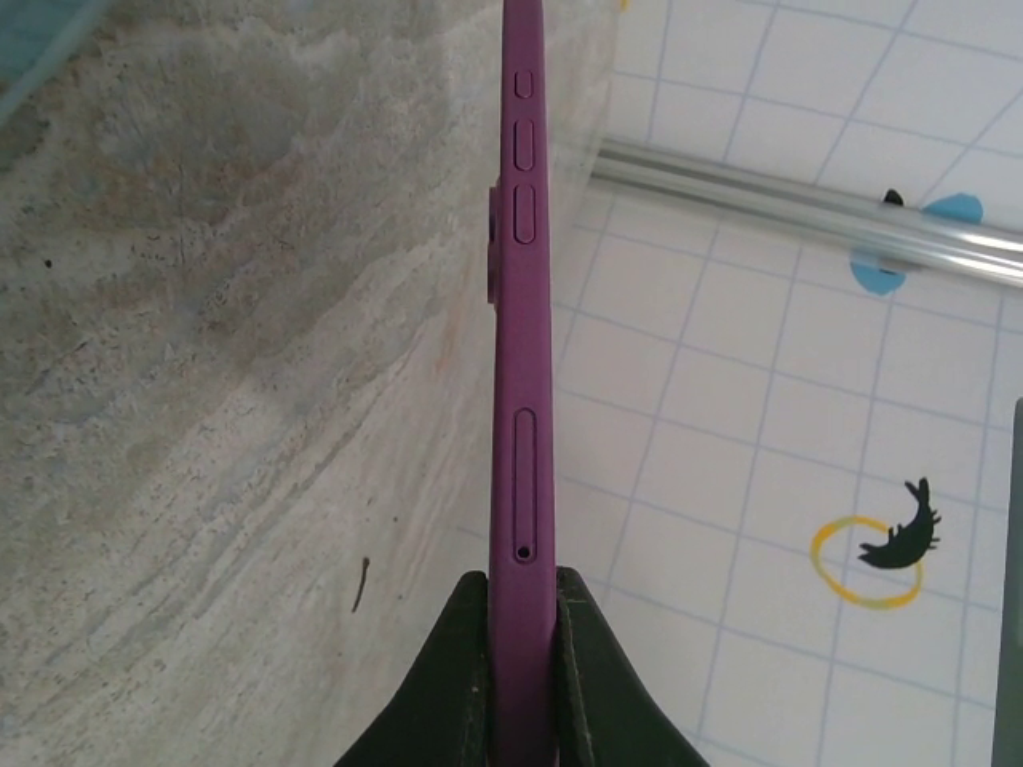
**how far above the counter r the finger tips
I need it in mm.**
75

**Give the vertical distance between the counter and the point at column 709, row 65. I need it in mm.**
69

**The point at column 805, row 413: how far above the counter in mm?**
225

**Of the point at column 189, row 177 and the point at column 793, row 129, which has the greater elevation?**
point at column 793, row 129

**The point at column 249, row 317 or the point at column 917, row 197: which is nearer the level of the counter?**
point at column 249, row 317

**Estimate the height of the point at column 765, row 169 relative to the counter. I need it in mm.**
141

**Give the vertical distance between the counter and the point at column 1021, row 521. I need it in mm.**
392

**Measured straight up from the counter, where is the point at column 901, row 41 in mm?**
188

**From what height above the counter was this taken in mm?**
81

